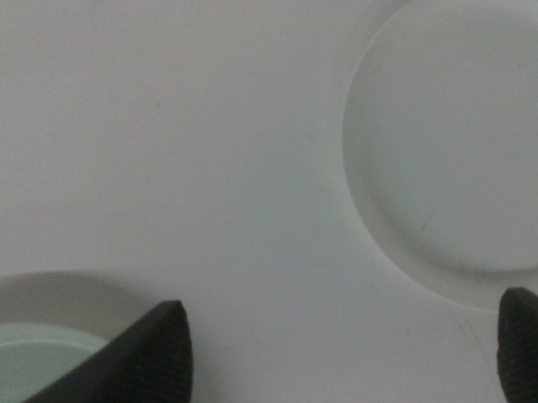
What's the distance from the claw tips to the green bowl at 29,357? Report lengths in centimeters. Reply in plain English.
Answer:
From the fingertips, the distance to the green bowl at 29,357 comes to 21.1 cm.
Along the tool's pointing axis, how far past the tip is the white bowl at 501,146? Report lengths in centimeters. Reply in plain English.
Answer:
To be level with the white bowl at 501,146, the gripper must still advance 18.5 cm.
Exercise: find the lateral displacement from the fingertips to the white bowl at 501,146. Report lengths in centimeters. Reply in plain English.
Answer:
The lateral move that lines the hand up with the white bowl at 501,146 is 9.4 cm right.
